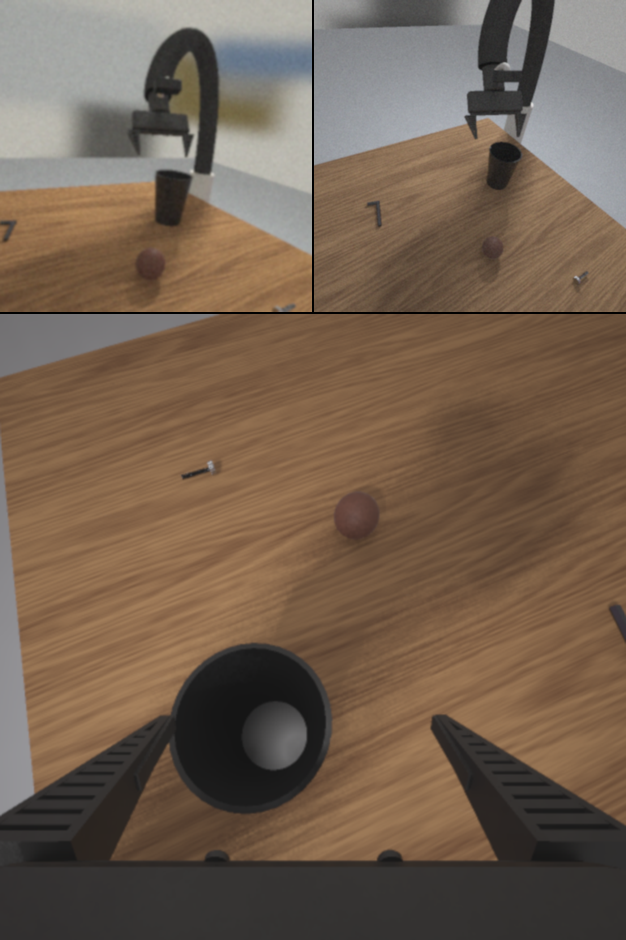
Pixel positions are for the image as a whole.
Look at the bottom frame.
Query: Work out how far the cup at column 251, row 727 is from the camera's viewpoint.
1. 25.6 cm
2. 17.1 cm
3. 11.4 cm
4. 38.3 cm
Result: 1
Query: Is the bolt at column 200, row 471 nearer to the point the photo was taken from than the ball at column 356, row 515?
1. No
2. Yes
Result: 1
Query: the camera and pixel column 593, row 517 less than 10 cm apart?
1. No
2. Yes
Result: 1
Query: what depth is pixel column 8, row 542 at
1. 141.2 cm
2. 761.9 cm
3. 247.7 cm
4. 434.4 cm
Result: 1
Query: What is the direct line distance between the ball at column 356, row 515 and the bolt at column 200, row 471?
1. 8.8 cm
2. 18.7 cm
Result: 2
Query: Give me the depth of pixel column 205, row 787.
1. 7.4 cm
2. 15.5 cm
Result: 2
